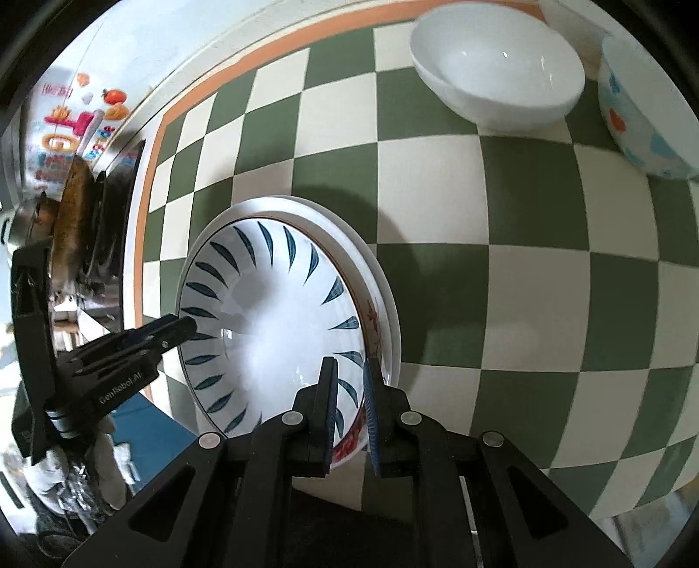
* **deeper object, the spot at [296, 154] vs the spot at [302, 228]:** the spot at [296, 154]
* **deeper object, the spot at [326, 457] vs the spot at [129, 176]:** the spot at [129, 176]
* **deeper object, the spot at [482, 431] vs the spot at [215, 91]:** the spot at [215, 91]
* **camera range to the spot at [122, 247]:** 362 mm
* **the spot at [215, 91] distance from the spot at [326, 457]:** 414 mm
